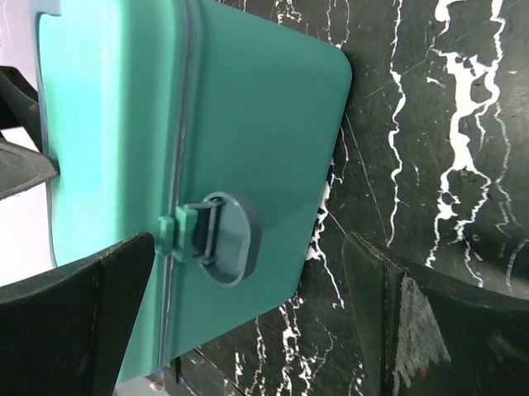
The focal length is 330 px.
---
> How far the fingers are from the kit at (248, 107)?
The gap is 6.4 centimetres.
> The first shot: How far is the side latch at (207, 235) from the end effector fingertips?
About 2.7 centimetres.
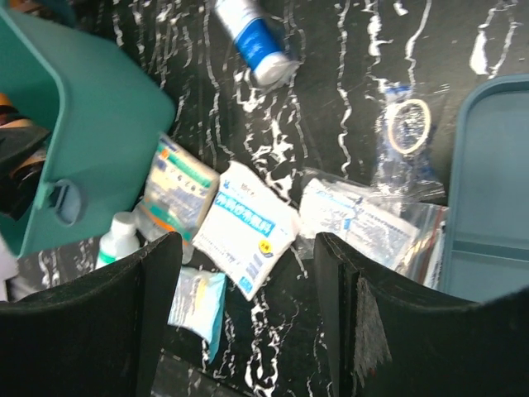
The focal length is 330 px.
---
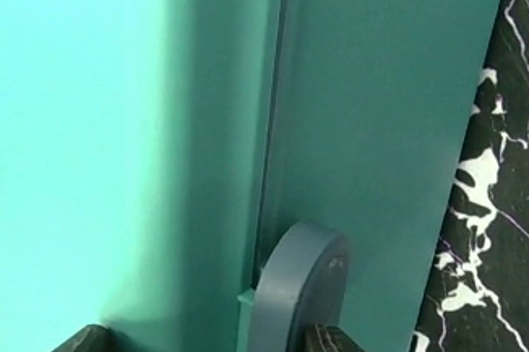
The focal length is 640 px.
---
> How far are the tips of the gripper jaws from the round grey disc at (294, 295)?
2.4 centimetres away.
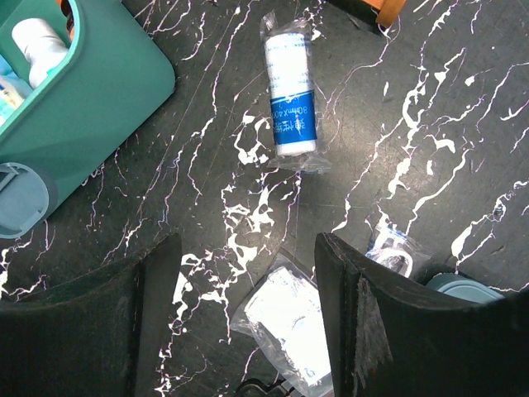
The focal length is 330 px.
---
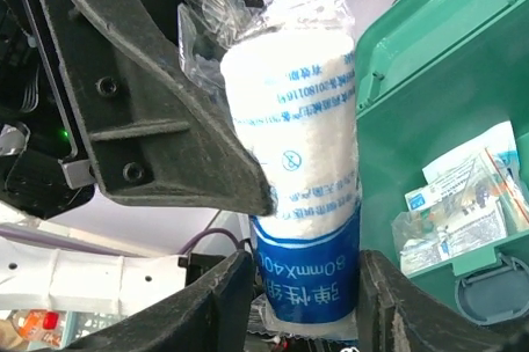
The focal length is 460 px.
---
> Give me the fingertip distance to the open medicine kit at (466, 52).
That's about 24.1 centimetres.
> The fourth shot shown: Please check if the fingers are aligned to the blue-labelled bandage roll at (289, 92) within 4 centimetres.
yes
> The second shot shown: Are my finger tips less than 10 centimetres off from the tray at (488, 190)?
no
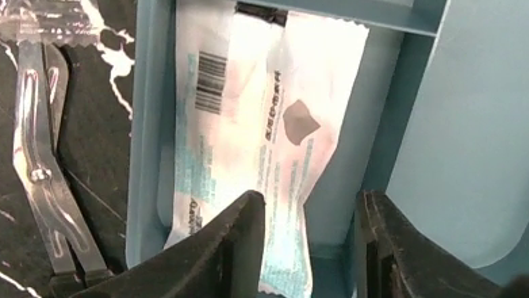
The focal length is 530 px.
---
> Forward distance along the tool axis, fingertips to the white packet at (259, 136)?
2.8 centimetres or so.
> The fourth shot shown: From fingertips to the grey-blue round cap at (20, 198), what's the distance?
approx 13.4 centimetres
